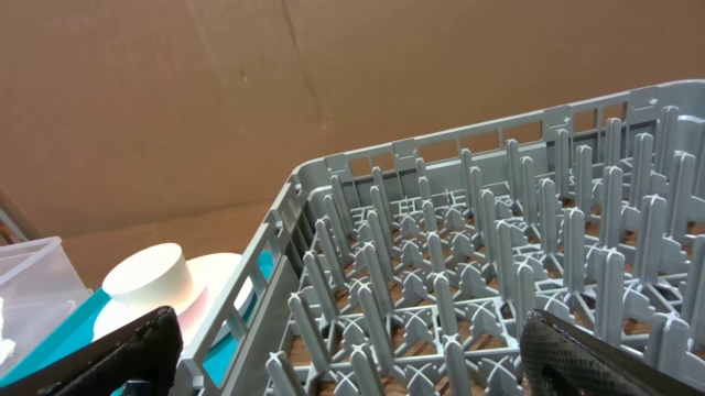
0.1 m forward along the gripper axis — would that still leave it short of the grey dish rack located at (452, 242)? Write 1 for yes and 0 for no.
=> 1
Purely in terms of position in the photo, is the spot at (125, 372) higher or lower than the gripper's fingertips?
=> Lower.
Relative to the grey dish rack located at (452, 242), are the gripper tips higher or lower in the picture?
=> Lower.
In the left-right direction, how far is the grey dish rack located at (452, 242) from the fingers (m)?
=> Right 0.107 m.
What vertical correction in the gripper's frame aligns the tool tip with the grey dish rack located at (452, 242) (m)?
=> Down 0.130 m.
